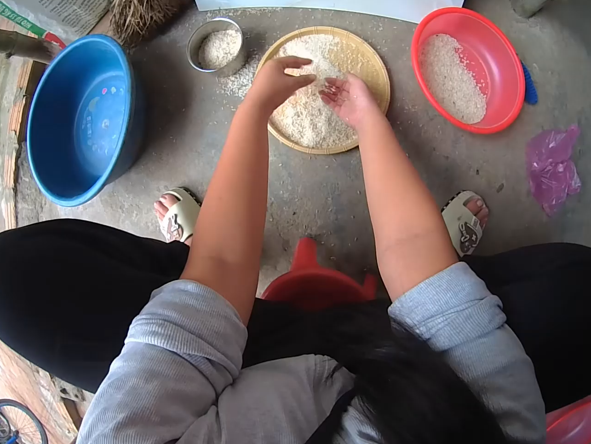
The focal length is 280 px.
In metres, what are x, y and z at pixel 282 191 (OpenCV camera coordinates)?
(-0.027, -0.063, 0.580)

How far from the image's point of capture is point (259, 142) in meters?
0.354

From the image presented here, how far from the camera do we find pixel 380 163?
1.121 ft

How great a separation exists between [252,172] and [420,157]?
37.2 cm

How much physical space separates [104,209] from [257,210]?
0.549 meters

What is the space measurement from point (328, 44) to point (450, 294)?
51.8 cm

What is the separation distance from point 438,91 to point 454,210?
0.790 feet

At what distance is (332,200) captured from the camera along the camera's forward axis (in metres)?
0.573

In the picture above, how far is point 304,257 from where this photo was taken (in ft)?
1.723

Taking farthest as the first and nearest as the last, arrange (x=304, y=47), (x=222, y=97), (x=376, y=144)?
(x=222, y=97) > (x=304, y=47) > (x=376, y=144)

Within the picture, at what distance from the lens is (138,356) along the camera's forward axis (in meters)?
0.168

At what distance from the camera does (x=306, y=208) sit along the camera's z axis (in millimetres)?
585

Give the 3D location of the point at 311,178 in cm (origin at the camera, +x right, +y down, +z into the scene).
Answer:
(3.3, -8.8, 56.9)

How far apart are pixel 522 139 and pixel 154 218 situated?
2.989 feet

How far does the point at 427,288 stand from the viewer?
219 mm

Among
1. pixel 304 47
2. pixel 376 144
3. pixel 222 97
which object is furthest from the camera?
pixel 222 97

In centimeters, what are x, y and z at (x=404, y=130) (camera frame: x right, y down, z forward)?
(22.4, -18.3, 52.6)

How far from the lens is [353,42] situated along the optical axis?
0.490m

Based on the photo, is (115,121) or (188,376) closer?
(188,376)

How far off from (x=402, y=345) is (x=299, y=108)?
1.552ft

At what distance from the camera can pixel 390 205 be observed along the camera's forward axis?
305 millimetres

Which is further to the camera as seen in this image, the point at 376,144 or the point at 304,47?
the point at 304,47
